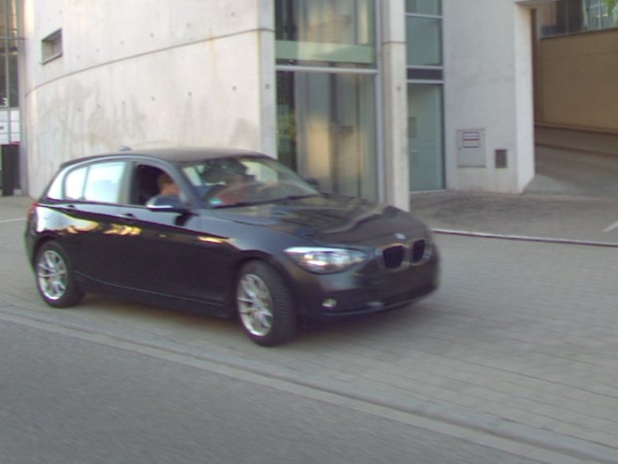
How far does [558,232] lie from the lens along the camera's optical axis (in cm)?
1083

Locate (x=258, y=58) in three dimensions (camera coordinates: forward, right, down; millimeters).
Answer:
(10699, -660, -2233)

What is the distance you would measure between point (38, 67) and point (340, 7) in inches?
339

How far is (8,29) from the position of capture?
74.3ft

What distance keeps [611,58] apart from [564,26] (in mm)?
2096

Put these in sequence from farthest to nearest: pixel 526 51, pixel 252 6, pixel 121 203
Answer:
pixel 526 51 → pixel 252 6 → pixel 121 203

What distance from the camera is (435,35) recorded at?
53.0 feet

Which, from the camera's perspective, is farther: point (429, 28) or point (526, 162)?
point (429, 28)

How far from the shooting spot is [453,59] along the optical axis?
15.9 meters

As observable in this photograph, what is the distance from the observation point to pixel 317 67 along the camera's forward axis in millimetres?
14091

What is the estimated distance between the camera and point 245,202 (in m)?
6.83

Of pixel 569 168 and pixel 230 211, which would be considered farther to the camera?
pixel 569 168

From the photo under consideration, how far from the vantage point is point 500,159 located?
1517 centimetres

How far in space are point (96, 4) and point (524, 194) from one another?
335 inches

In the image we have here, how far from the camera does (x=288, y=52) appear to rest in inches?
450

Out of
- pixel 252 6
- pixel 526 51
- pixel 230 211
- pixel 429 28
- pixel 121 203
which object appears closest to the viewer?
pixel 230 211

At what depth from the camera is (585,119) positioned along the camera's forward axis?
78.6ft

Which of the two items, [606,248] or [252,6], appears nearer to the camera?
[606,248]

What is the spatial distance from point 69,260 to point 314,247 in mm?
2935

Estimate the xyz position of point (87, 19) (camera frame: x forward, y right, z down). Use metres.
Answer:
(15.15, -4.08, -3.85)

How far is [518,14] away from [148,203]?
988 cm

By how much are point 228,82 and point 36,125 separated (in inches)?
383

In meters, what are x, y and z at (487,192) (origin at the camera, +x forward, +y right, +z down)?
(15.53, 3.47, -0.74)
